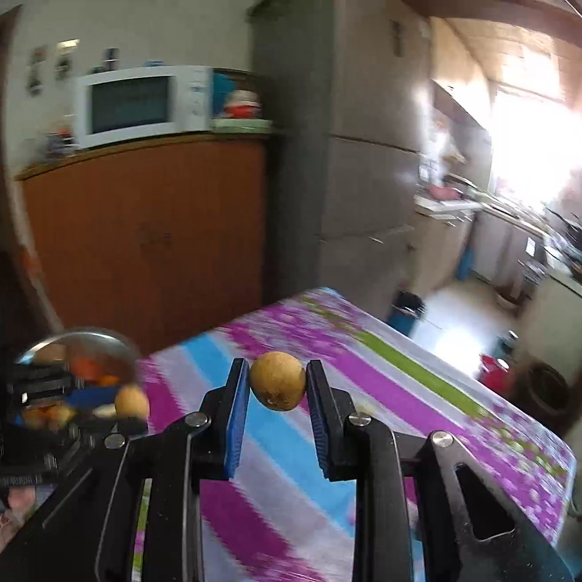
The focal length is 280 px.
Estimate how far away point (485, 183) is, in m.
2.232
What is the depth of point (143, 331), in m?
0.929
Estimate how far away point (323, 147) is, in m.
0.759
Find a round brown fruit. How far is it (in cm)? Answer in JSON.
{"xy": [277, 376], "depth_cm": 11.1}
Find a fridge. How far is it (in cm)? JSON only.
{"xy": [341, 71], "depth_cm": 60.7}
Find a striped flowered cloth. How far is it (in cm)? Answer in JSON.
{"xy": [274, 524], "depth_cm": 24.5}
